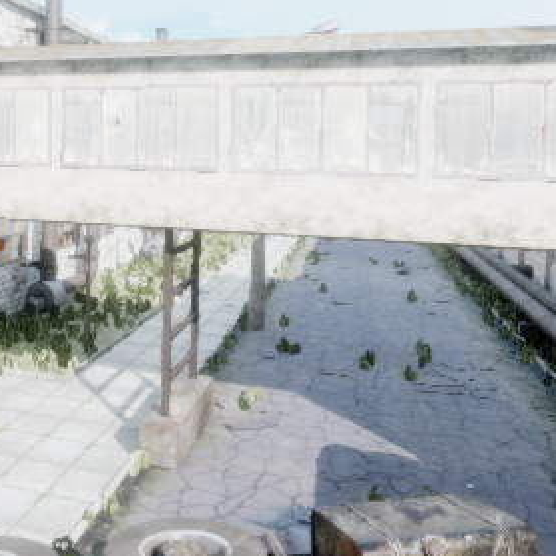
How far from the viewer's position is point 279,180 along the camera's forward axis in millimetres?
10795

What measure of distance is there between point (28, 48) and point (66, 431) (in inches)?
318

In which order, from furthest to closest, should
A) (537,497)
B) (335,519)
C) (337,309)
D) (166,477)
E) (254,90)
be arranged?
1. (337,309)
2. (254,90)
3. (537,497)
4. (166,477)
5. (335,519)

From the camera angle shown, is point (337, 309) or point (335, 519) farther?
point (337, 309)

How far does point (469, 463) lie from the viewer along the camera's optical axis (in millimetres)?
14034

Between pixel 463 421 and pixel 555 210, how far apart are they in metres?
7.03

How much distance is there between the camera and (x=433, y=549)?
507 centimetres

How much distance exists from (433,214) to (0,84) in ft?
26.3

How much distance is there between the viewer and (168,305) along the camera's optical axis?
12.1m

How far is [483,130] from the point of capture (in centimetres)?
4329

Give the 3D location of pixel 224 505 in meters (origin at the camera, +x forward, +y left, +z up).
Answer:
(11.39, 1.02, -3.67)

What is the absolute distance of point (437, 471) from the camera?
13542 mm

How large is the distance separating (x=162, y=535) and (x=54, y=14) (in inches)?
792

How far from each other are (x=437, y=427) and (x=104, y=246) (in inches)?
765

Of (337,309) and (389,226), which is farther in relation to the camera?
(337,309)

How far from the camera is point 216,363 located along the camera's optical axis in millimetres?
17859

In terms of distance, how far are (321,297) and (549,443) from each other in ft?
44.9

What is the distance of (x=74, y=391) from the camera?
50.9 feet

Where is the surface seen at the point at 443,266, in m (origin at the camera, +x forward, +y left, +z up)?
(39.08, -8.88, 1.03)

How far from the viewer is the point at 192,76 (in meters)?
10.6

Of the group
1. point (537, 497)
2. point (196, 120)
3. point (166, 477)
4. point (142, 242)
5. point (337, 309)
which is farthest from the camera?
point (196, 120)

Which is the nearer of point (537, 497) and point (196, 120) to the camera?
point (537, 497)

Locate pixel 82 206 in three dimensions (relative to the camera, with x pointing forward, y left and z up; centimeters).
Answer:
(1127, 361, 131)
